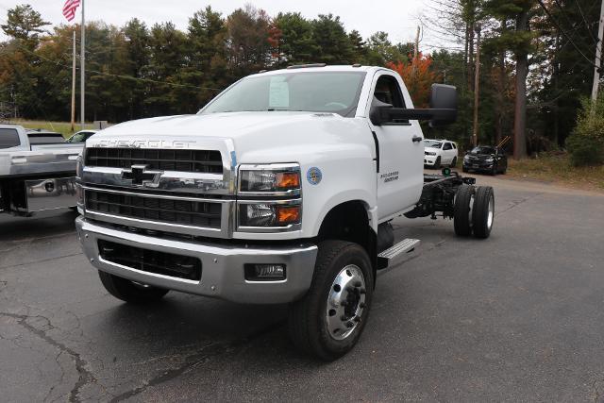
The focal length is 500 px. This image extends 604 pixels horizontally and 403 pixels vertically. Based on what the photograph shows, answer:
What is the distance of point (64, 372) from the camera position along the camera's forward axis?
11.3 feet

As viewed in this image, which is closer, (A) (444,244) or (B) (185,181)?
(B) (185,181)

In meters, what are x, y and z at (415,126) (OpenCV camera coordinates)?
(1.23, -0.81, 5.41)

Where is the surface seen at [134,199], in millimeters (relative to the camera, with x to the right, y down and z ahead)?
(-1154, -13, 3441)

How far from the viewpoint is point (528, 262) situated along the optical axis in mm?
6727

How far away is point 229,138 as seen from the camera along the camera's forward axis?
3025 mm

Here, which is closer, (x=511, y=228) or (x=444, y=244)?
(x=444, y=244)

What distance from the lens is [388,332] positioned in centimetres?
418

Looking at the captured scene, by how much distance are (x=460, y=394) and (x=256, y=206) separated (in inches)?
69.2

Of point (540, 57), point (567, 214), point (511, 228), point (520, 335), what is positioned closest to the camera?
point (520, 335)

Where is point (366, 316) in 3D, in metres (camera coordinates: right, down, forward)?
(0.50, 0.88, 3.83)

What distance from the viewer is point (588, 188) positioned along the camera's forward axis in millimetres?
21141

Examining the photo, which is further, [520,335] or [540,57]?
[540,57]

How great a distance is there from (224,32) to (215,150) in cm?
6661

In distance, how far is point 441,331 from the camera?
422cm

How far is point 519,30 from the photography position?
2964 cm

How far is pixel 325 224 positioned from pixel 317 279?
53 centimetres

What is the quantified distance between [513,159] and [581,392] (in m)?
30.3

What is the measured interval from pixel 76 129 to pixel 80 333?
47.4m

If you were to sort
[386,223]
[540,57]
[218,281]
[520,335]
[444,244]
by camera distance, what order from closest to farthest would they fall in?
[218,281] < [520,335] < [386,223] < [444,244] < [540,57]

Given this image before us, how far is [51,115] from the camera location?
79.1 meters

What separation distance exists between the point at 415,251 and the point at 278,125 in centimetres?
457

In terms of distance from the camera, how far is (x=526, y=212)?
1190 cm
